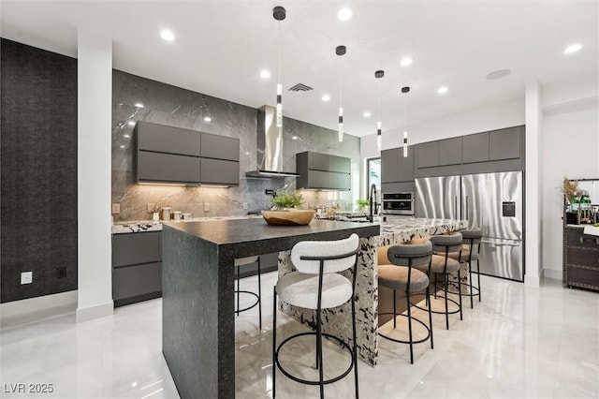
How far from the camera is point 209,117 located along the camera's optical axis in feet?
14.2

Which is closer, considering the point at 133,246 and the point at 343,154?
the point at 133,246

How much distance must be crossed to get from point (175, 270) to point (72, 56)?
323 cm

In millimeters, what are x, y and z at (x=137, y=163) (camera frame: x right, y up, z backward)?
(-2121, 471, -3404)

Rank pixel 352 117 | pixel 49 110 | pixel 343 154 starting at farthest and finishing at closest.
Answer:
pixel 343 154 > pixel 352 117 > pixel 49 110

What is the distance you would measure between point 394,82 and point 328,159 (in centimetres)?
226

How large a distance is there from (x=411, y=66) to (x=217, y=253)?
135 inches

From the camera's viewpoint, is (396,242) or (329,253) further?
(396,242)

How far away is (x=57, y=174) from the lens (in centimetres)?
299

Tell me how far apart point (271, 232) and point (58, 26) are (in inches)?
124

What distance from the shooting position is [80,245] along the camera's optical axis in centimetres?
264

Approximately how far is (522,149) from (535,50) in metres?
1.52

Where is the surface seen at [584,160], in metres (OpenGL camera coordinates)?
(4.21, 0.57, -3.85)

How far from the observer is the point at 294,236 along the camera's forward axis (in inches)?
53.0

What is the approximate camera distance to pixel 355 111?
16.6 feet

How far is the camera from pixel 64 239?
302 centimetres

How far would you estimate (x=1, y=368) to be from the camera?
1.91m

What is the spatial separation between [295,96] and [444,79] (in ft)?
7.23

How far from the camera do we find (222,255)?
109cm

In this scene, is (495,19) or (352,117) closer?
(495,19)

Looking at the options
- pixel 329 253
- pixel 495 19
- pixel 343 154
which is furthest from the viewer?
pixel 343 154

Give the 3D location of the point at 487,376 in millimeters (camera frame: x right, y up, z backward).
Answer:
(1287, -1216, -1787)

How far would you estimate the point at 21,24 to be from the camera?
101 inches
